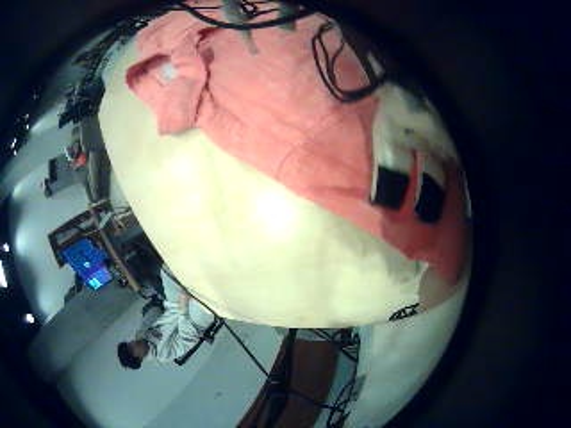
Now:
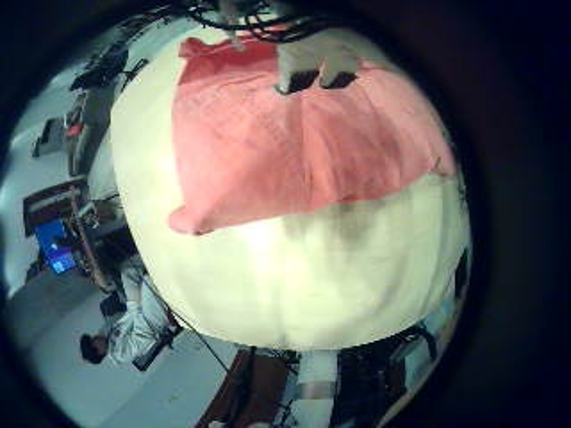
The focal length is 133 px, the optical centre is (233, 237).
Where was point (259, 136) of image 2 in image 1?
moved
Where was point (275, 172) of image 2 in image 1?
moved
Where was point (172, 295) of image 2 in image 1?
[182, 271]
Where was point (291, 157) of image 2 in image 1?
moved
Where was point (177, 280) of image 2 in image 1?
[179, 247]
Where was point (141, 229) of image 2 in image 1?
[137, 200]
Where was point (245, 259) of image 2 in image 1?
[235, 162]
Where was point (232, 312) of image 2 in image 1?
[250, 275]
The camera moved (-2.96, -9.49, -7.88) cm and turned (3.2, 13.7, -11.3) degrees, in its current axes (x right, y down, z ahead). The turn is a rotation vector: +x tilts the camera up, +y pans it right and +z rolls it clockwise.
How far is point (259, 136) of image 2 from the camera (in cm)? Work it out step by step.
Match in image 1: it moved, so can't triangulate
Depth ≈ 6.3 cm
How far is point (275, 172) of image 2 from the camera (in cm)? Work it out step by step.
Match in image 1: it moved, so can't triangulate
Depth ≈ 7.8 cm
